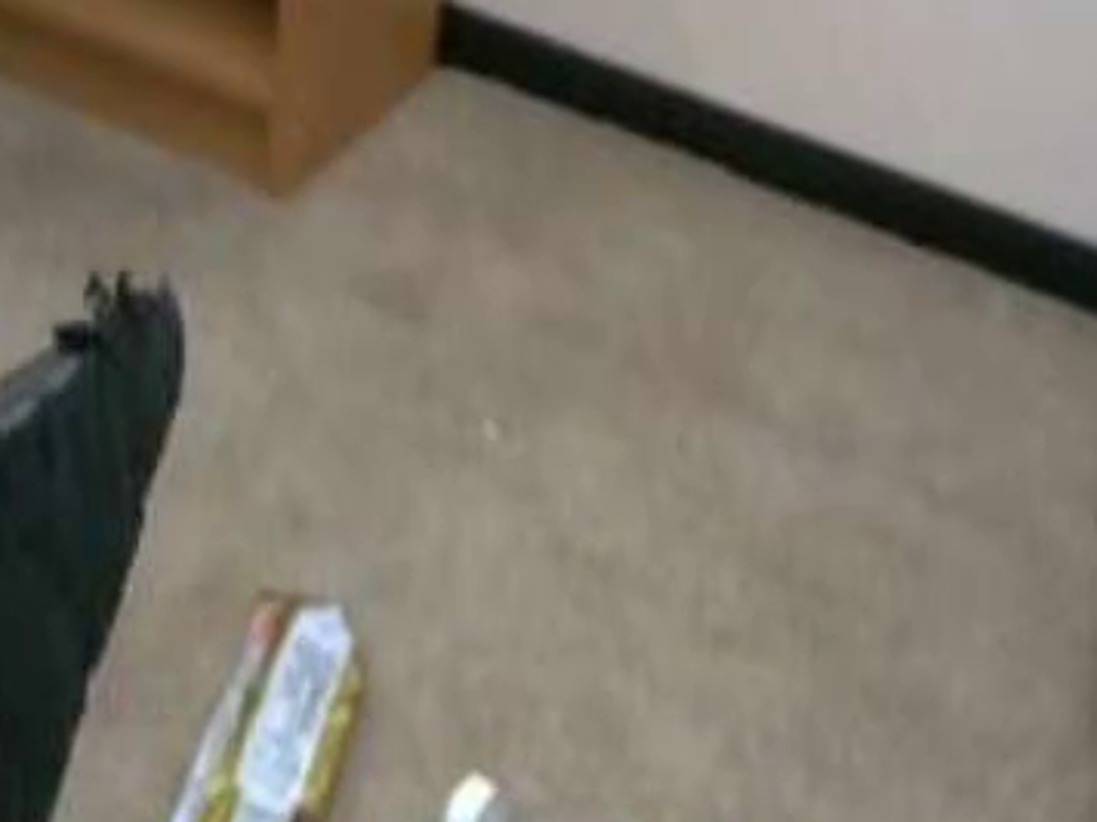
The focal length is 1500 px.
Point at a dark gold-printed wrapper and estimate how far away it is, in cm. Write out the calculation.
Pixel: (257, 765)
Edge pixels: (198, 745), (332, 791)
Size in the image = √((332 − 198)² + (791 − 745)²) = 142 px
Physical size ≈ 7.1 cm
Distance = focal length × physical size ÷ size in the image = 1500 × 7.1 ÷ 142 = 75.0 cm
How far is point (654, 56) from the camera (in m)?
1.46
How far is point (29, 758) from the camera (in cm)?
9.7
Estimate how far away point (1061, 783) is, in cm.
91.5
